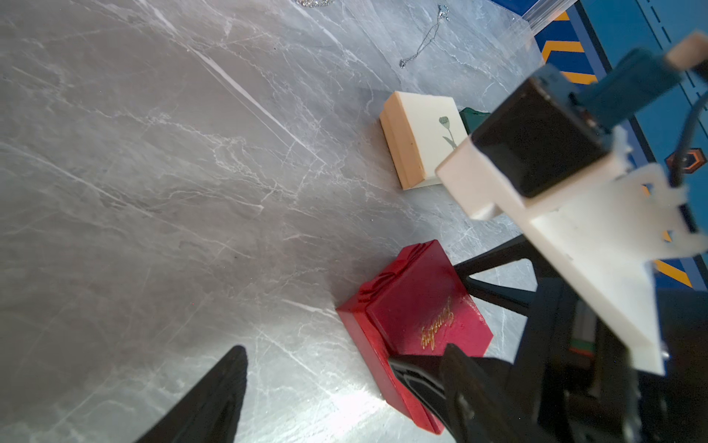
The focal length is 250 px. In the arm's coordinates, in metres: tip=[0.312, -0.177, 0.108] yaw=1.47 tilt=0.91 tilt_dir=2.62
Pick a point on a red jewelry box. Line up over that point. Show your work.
Red jewelry box: pixel (368, 345)
Where the gripper would land: (284, 336)
Gap right in the picture ≈ 0.051 m
Gap up in the picture ≈ -0.005 m
Picture right, in the arm's axes = (cos(yaw), sin(yaw)) = (cos(1.47), sin(1.47)) = (0.101, 0.995)
Picture up, in the arm's axes = (-sin(yaw), cos(yaw)) = (-0.995, 0.101)
Move = gap right · picture right + gap up · picture up = 0.051 · (0.101, 0.995) + (-0.005) · (-0.995, 0.101) = (0.010, 0.050) m
Goal = tip + move = (0.312, -0.177) + (0.010, 0.050) = (0.322, -0.127) m
Distance to move = √(0.010² + 0.050²) = 0.051 m
Already lined up (within 0.02 m)? 0.051 ≥ 0.02, so no
